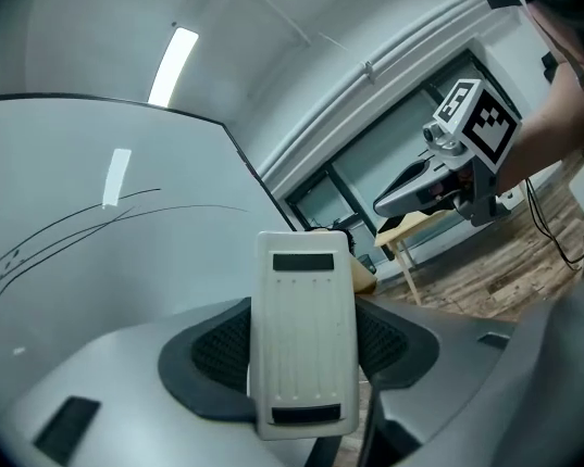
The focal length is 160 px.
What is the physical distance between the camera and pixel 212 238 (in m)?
0.311

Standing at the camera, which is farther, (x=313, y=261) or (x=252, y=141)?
(x=252, y=141)

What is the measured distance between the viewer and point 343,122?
1517 mm

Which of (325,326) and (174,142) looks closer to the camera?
(325,326)

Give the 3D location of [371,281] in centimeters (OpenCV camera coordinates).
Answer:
(5.2, 3.2, 9.9)

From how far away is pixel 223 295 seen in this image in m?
0.270

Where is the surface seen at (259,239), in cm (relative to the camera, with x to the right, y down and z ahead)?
(-1.9, 0.4, 9.6)

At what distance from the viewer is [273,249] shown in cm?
9.3

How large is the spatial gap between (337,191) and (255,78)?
2.039 meters

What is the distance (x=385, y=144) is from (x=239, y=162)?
6.586ft

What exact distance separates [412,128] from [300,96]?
4.798ft

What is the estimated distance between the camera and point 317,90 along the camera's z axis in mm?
1559

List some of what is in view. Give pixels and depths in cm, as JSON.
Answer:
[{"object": "white eraser", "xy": [302, 344], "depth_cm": 7.2}]

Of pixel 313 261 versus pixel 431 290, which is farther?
pixel 431 290

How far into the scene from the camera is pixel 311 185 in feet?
8.197

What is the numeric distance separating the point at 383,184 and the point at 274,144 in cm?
159.9

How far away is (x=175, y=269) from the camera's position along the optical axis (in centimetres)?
22.9

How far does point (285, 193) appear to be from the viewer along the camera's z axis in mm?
2559
